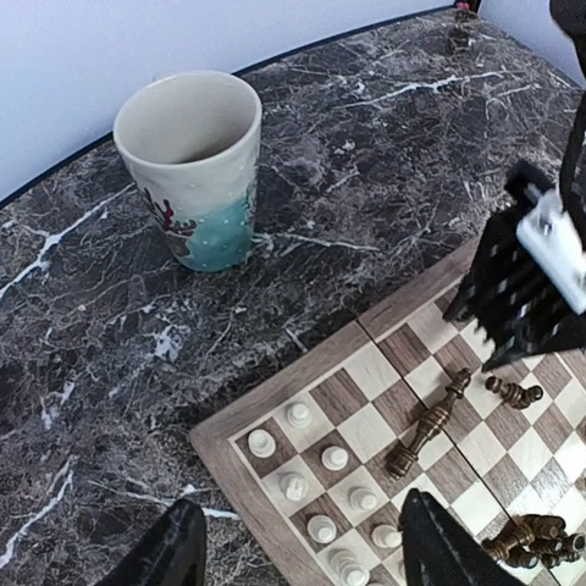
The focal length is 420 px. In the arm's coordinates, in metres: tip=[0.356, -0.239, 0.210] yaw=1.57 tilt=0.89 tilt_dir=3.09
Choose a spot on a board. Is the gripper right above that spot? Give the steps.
Board: pixel (502, 464)
Where the gripper would land: (287, 502)
Error right in the image ~ 0.152 m
Error up in the image ~ 0.014 m
Image right, in the arm's axes = (cos(yaw), sin(yaw)) = (cos(1.57), sin(1.57)) = (0.001, 1.000)
Image up, in the arm's axes = (-sin(yaw), cos(yaw)) = (-1.000, 0.001)
Move = error right * image right + error up * image up = 0.152 * (0.001, 1.000) + 0.014 * (-1.000, 0.001) = (-0.014, 0.152) m
Target = tip + move = (0.356, -0.239) + (-0.014, 0.152) = (0.342, -0.087) m
Distance to move = sqrt((-0.014)**2 + 0.152**2) = 0.153 m
Lined up (within 0.02 m)? 0.153 >= 0.02, so no
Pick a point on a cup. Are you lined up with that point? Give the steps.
Cup: pixel (187, 133)
Where the gripper would land: (287, 502)
Error right in the image ~ -0.074 m
Error up in the image ~ 0.239 m
Image right, in the arm's axes = (cos(yaw), sin(yaw)) = (cos(1.57), sin(1.57)) = (0.001, 1.000)
Image up, in the arm's axes = (-sin(yaw), cos(yaw)) = (-1.000, 0.001)
Move = error right * image right + error up * image up = -0.074 * (0.001, 1.000) + 0.239 * (-1.000, 0.001) = (-0.239, -0.074) m
Target = tip + move = (0.356, -0.239) + (-0.239, -0.074) = (0.117, -0.313) m
Distance to move = sqrt((-0.239)**2 + (-0.074)**2) = 0.250 m
Lined up (within 0.02 m)? 0.250 >= 0.02, so no
